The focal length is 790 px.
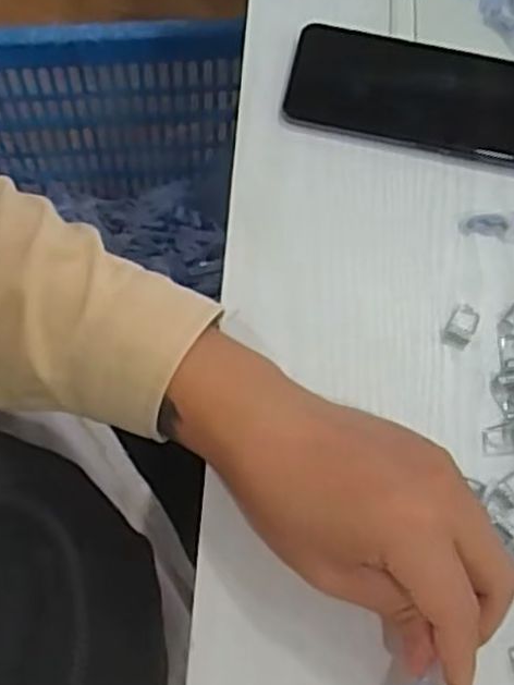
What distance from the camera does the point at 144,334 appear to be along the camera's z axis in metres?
0.370

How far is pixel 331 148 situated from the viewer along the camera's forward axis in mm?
475

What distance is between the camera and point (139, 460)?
0.510m

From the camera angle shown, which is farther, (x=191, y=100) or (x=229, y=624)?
(x=191, y=100)

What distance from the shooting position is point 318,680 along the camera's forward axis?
35.7 centimetres

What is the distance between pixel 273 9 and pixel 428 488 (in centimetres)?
32.8

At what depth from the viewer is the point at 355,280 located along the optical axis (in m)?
0.446

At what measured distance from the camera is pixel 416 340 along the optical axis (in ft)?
1.402

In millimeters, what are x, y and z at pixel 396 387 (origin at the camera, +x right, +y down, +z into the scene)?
(73, 23, 417)

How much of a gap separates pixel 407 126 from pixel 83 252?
0.693 feet

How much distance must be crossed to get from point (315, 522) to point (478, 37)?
0.332 metres

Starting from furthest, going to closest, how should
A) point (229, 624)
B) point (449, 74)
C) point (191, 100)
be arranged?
point (191, 100) → point (449, 74) → point (229, 624)

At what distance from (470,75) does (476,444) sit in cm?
22.8

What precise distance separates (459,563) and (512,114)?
11.02 inches

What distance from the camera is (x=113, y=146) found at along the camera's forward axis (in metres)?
1.055

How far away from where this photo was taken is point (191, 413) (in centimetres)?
35.6

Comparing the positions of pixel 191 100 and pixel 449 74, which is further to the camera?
pixel 191 100

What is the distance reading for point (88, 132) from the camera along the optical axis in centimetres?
103.4

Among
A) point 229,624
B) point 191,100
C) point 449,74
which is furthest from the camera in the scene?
point 191,100

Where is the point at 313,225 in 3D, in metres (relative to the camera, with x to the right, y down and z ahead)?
(0.032, -0.067, 0.457)

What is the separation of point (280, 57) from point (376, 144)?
0.080m

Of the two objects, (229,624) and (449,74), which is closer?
(229,624)

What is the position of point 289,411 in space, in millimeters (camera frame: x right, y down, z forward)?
(14, 31, 355)
